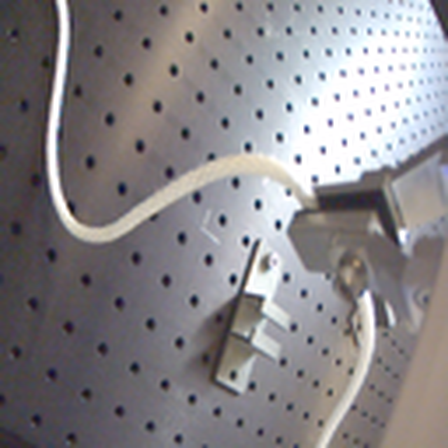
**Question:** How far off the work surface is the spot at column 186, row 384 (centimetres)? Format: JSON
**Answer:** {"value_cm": 0.0}

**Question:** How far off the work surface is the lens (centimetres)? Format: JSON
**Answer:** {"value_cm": 22.6}

